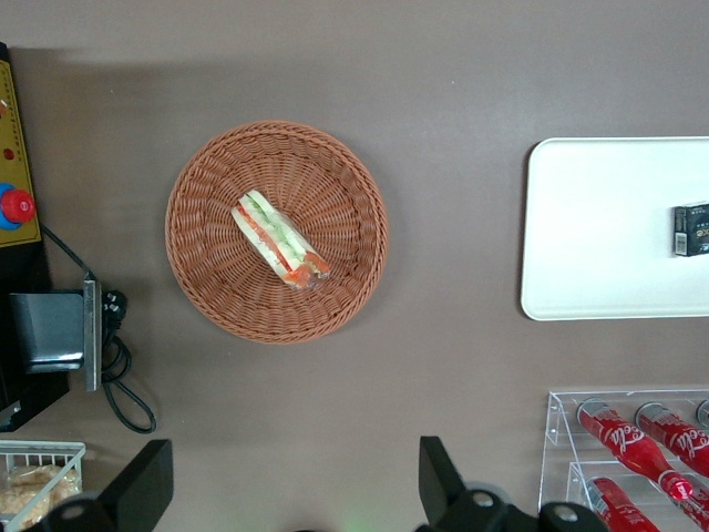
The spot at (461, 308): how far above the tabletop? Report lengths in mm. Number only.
0

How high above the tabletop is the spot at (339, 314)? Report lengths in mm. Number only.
51

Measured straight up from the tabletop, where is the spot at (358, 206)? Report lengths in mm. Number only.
23

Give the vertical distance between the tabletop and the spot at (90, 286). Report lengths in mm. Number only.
70

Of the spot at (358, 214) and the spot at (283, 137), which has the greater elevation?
spot at (283, 137)

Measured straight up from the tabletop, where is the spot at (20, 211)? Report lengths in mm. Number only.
66

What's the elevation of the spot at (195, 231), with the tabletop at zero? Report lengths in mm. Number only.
24

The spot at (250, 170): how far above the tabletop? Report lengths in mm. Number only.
15

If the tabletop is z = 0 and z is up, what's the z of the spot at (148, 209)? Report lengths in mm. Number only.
0

